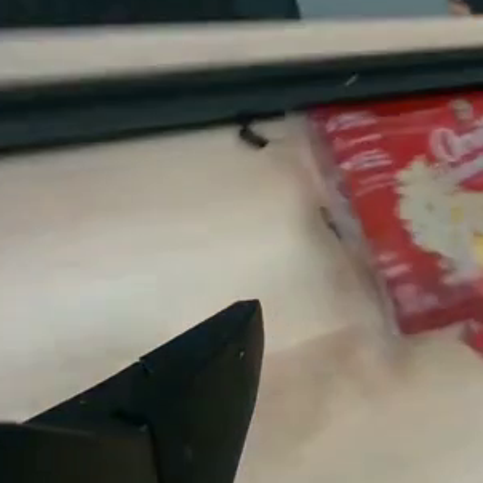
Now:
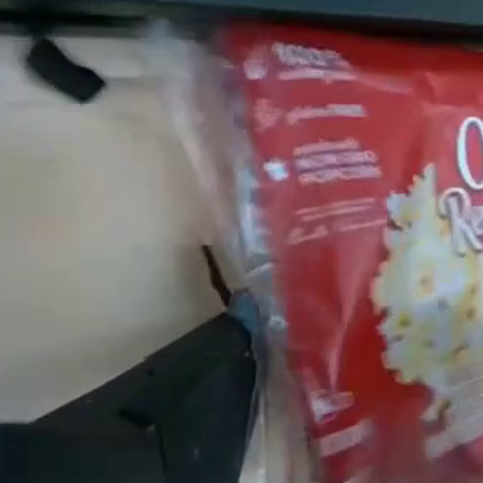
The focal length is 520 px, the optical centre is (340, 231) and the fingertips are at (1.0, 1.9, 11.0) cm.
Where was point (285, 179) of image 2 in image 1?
[347, 170]
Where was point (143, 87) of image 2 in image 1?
[284, 141]
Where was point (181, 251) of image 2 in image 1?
[307, 209]
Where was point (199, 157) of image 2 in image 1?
[312, 167]
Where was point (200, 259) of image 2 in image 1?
[318, 212]
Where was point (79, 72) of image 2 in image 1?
[256, 139]
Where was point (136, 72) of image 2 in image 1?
[283, 135]
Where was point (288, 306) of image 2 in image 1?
[358, 223]
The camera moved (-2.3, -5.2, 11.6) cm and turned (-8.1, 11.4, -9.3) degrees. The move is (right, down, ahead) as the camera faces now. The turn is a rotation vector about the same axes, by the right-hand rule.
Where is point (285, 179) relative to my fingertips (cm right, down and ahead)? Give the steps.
Match in image 1: (347, 170)
Lens distortion: small
With the camera's turn undone = (347, 170) rotated by (8.1, -11.4, 9.3) degrees = (258, 86)
Disparity in y = 86 - 179 = -93 px
Pixels from centre = 86 - 231 = -145 px
Depth = (focal length · move down - pixels from centre · move ahead) / disparity = (520 · (-5.2) - (-145) · 11.6) / (-93) = (-2704 - (-1682)) / (-93) = -1022 / (-93) = 11.0 cm
Right of the camera = (x - centre x) · depth / focal length = (285 - 340) · 11.0 / 520 = -1.2 cm
Down from the camera = (y - centre y) · depth / focal length = (179 - 231) · 11.0 / 520 = -1.1 cm
Offset = (right, down, depth) - fingertips = (-1.2, -1.1, 11.0) - (1.0, 1.9, 11.0) = (-2.2, -3.0, 0.0) cm
Between the fingers? no
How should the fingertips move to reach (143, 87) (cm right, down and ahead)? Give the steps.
Match in image 1: (284, 141)
Lens distortion: small
With the camera's turn undone = (284, 141) rotated by (8.1, -11.4, 9.3) degrees = (195, 40)
Disparity in x = 195 - 143 = 52 px
Pixels from centre = 195 - 340 = -145 px
Depth = (focal length · move right - pixels from centre · move ahead) / disparity = (520 · (-2.3) - (-145) · 11.6) / 52 = (-1196 - (-1682)) / 52 = 486 / 52 = 9.3 cm
Right of the camera = (x - centre x) · depth / focal length = (143 - 340) · 9.3 / 520 = -3.5 cm
Down from the camera = (y - centre y) · depth / focal length = (87 - 231) · 9.3 / 520 = -2.6 cm
Offset = (right, down, depth) - fingertips = (-3.5, -2.6, 9.3) - (1.0, 1.9, 11.0) = (-4.5, -4.5, -1.7) cm
Between the fingers? no
